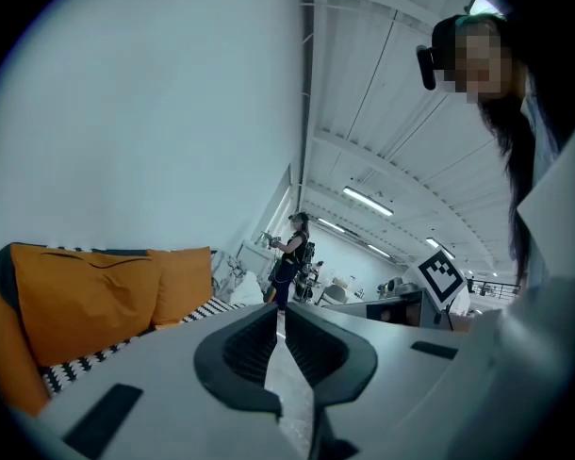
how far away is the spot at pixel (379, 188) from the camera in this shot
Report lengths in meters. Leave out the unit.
2.52
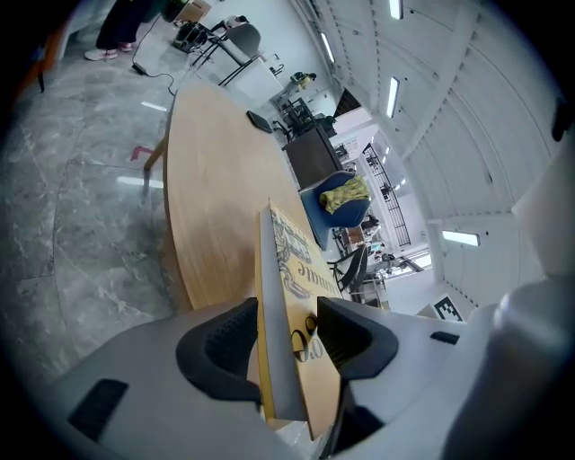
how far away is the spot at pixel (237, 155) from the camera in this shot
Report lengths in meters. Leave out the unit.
0.28
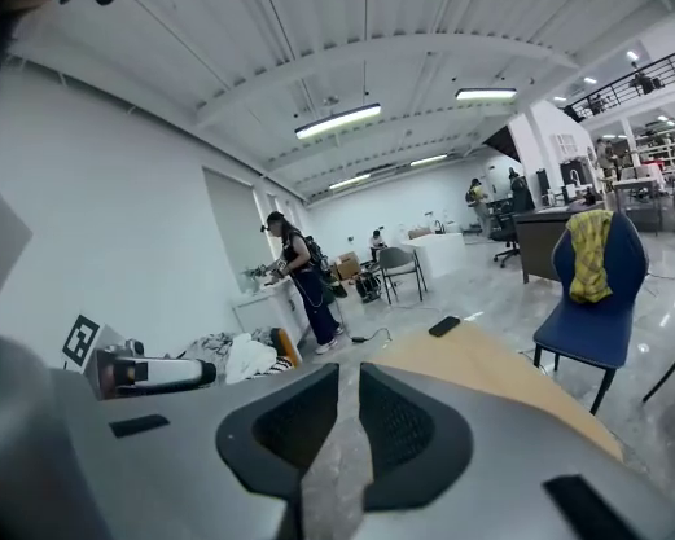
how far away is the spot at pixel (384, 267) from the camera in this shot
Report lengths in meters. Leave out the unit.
2.26
